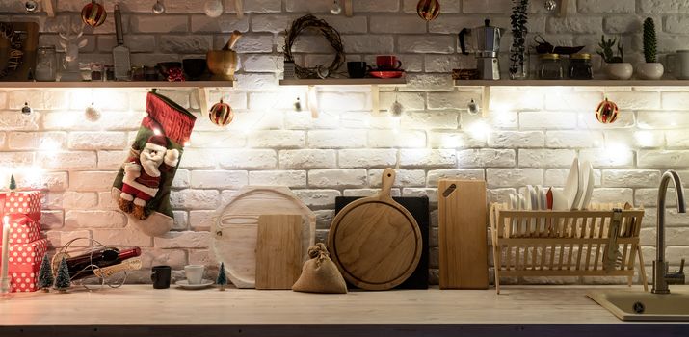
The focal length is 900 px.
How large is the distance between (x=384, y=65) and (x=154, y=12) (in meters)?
0.97

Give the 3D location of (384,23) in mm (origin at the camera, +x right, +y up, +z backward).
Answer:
(166, 595, -3684)

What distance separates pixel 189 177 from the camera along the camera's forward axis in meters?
3.71

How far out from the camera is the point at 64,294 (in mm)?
3463

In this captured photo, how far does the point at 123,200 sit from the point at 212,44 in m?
0.73

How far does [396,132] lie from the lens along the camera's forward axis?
3.71m

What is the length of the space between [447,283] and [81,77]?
1676 millimetres

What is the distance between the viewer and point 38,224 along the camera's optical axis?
3627 mm

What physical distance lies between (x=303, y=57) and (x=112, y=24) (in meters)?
0.80

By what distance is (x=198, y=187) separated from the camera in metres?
3.71

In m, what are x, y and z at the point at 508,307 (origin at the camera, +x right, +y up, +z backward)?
(0.58, -0.49, -3.17)

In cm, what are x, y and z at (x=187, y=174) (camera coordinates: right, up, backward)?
(-65, -3, -371)

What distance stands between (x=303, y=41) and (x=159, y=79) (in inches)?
23.6

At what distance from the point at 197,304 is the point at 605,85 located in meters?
1.77

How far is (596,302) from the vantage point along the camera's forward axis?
3.25 metres

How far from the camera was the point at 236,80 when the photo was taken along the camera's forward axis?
3684 mm

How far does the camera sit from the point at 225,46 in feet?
11.6

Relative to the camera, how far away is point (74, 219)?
3.71m
